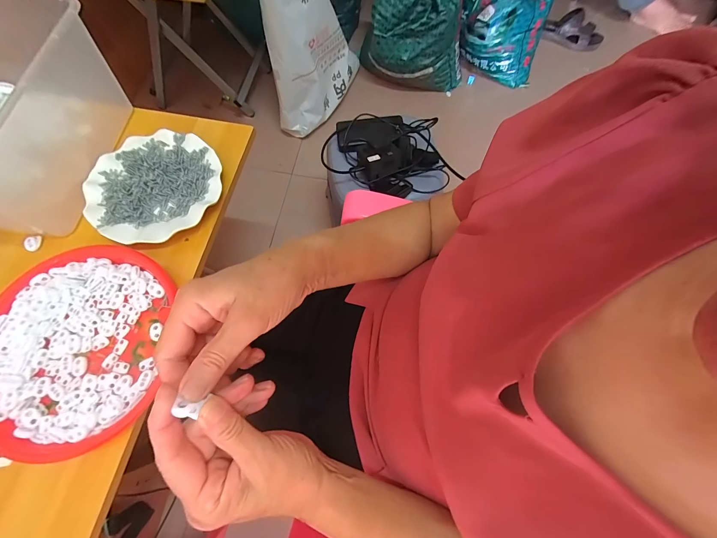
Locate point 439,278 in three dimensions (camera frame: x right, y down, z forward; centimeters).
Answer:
(7.5, 0.9, 28.3)

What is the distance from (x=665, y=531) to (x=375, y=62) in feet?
3.943

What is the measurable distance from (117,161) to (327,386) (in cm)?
43.7

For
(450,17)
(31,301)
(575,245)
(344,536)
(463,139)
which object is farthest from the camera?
(463,139)

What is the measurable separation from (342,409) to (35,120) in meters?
0.638

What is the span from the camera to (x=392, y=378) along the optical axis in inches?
12.63

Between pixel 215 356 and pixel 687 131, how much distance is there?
11.81 inches

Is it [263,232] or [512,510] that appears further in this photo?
[263,232]

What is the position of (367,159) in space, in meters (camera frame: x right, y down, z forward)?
(0.018, -0.220, 0.615)

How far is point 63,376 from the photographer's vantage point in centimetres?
35.7

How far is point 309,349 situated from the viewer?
411 millimetres

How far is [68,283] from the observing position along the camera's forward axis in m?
0.385

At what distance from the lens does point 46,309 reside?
1.226ft

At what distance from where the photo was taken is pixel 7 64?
45.6cm

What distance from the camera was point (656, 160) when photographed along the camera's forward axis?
17.2cm

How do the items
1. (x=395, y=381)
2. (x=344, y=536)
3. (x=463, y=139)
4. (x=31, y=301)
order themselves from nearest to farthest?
(x=344, y=536) → (x=395, y=381) → (x=31, y=301) → (x=463, y=139)

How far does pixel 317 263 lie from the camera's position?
0.802 feet

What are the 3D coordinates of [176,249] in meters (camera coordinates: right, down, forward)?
(-0.268, -0.028, 0.448)

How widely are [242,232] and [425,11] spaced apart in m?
0.846

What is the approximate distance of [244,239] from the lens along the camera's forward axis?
3.106ft

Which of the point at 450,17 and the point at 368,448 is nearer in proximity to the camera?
the point at 368,448

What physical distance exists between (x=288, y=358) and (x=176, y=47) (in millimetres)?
978

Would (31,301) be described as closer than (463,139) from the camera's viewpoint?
Yes
